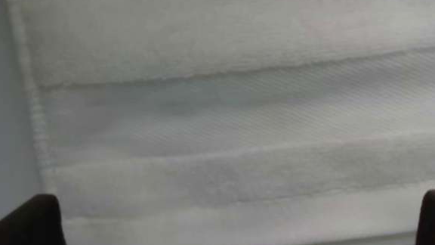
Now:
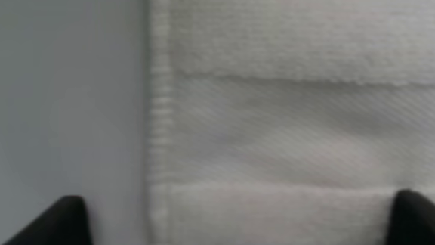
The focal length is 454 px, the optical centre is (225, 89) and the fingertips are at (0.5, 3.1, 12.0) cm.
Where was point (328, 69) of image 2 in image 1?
[139, 71]
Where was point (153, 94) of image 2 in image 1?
[29, 105]
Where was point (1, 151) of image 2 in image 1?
out of view
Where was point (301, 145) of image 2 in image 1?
[142, 128]
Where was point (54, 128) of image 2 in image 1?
out of view
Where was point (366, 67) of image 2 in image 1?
[164, 67]
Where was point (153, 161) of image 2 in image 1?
[38, 152]
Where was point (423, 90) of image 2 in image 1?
[209, 78]
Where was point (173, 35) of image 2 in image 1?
[32, 62]
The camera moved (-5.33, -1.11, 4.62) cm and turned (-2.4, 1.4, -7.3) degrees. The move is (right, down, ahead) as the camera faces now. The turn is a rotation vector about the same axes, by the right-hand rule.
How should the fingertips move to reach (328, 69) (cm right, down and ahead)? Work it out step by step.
Match in image 1: (139, 71)
Lens distortion: small
With the camera's turn undone = (139, 71) rotated by (2.4, -1.4, 7.3) degrees = (131, 40)
Shift in x = 131 − 328 = -197 px
Pixels from centre = 131 − 225 = -94 px
Depth = (focal length × move right − pixels from centre × move ahead) / shift = (454 × (-5.33) − (-94) × 4.62) / (-197) = (-2419.82 − (-434.28)) / (-197) = -1985.54 / (-197) = 10.1 cm
Right of the camera = (x − centre x) × depth / focal length = (328 − 225) × 10.1 / 454 = 2.3 cm
Down from the camera = (y − centre y) × depth / focal length = (69 − 89) × 10.1 / 454 = -0.4 cm
From the fingertips = (right, down, depth) − fingertips = (2.3, -0.4, 10.1) − (0.5, 3.1, 12.0) = (1.8, -3.5, -1.9) cm
Would closing now pinch that exact spot? no
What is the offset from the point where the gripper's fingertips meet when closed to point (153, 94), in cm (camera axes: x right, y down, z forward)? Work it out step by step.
Match in image 1: (29, 105)
Lens distortion: small
With the camera's turn undone = (29, 105) rotated by (2.4, -1.4, 7.3) degrees = (16, 60)
Shift in x = 16 − 153 = -137 px
Pixels from centre = 16 − 225 = -209 px
Depth = (focal length × move right − pixels from centre × move ahead) / shift = (454 × (-5.33) − (-209) × 4.62) / (-137) = (-2419.82 − (-965.58)) / (-137) = -1454.24 / (-137) = 10.6 cm
Right of the camera = (x − centre x) × depth / focal length = (153 − 225) × 10.6 / 454 = -1.7 cm
Down from the camera = (y − centre y) × depth / focal length = (94 − 89) × 10.6 / 454 = 0.1 cm
From the fingertips = (right, down, depth) − fingertips = (-1.7, 0.1, 10.6) − (0.5, 3.1, 12.0) = (-2.2, -3.0, -1.4) cm
Would closing now pinch that exact spot? no
